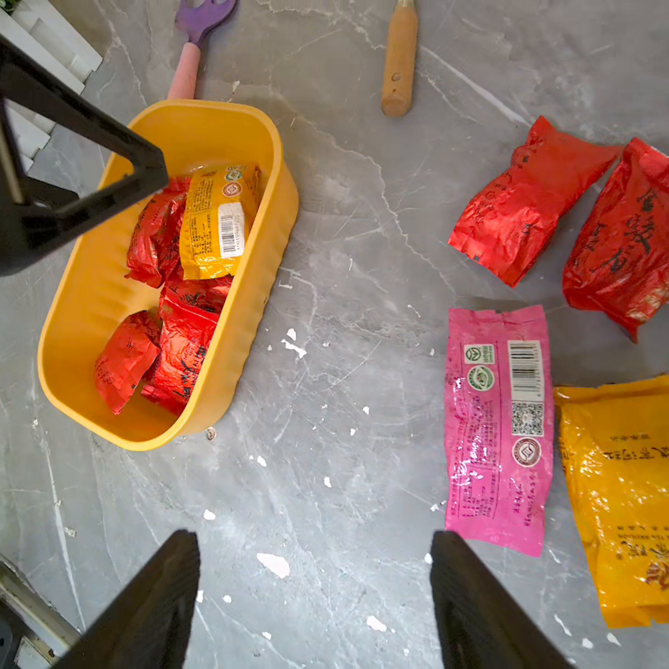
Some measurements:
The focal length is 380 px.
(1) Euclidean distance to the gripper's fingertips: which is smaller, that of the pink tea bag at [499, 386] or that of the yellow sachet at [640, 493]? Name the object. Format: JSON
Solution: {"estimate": "pink tea bag"}
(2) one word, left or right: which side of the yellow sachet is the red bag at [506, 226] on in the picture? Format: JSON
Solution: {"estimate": "left"}
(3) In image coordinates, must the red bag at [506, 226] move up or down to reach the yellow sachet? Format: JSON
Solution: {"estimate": "down"}
